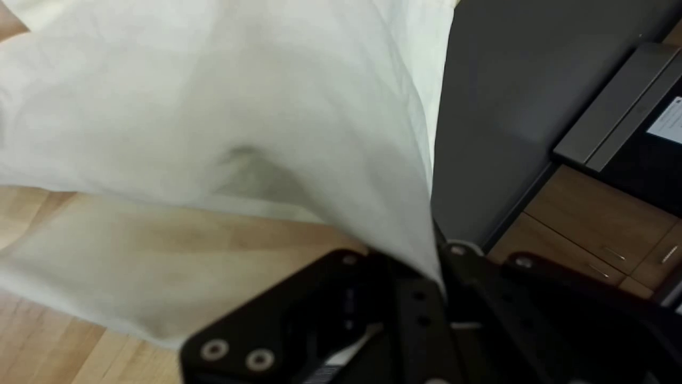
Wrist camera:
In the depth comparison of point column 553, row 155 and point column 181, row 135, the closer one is point column 181, row 135.
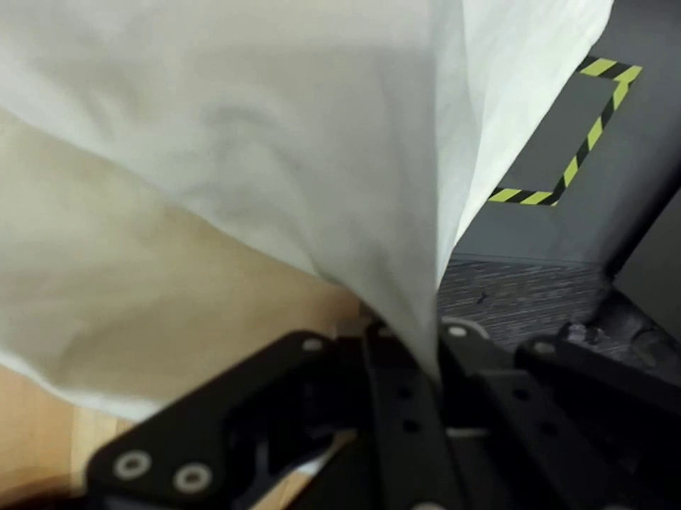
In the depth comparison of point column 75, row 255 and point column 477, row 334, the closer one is point column 477, row 334.
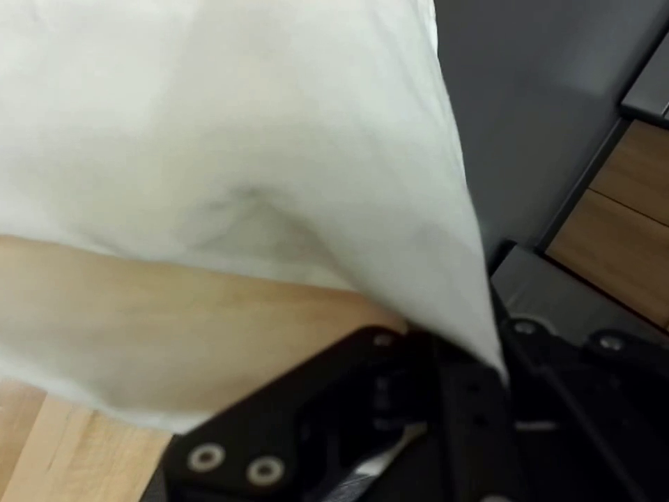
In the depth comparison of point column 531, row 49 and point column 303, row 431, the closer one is point column 303, row 431.
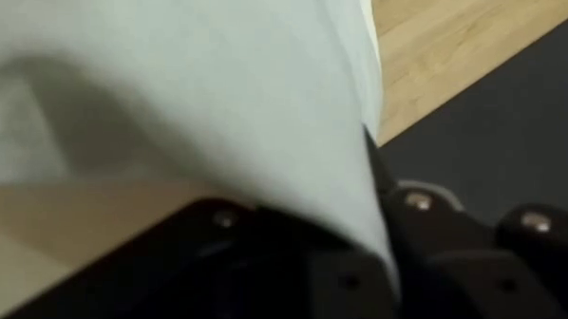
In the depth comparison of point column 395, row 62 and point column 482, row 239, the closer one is point column 482, row 239.
